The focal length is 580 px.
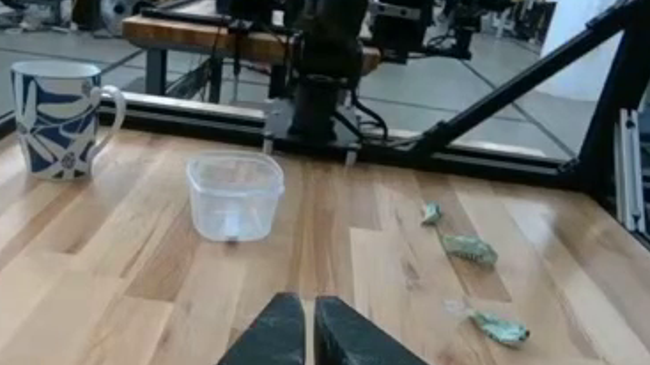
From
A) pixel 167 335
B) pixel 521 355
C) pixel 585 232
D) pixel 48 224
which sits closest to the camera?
pixel 167 335

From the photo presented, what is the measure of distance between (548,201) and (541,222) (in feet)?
0.263

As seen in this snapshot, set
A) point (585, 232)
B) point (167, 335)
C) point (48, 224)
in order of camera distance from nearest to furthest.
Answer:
point (167, 335) < point (48, 224) < point (585, 232)

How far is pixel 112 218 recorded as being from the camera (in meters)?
0.498

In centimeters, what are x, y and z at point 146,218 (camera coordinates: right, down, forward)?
(-16.4, 3.3, 50.9)

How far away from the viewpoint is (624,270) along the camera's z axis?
1.884 ft

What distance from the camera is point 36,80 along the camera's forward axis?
0.518m

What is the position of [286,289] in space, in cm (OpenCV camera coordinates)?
(-3.1, 8.3, 43.8)

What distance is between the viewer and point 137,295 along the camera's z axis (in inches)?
15.50

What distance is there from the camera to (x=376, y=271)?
1.598 feet

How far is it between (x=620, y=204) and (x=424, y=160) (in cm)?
23.1

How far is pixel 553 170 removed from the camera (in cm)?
77.6

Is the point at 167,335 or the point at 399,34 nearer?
the point at 167,335

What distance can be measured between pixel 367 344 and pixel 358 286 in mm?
384

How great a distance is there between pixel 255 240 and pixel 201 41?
1.207 m

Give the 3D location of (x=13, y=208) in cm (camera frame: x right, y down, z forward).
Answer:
(-28.0, 2.2, 48.5)

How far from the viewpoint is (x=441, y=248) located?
1.820ft

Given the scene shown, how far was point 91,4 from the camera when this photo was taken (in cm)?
444.2

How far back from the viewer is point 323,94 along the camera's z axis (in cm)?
73.4

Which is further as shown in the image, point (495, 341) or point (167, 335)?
point (495, 341)

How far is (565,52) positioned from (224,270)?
0.500 meters

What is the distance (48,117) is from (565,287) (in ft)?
1.639

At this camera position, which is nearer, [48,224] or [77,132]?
[48,224]
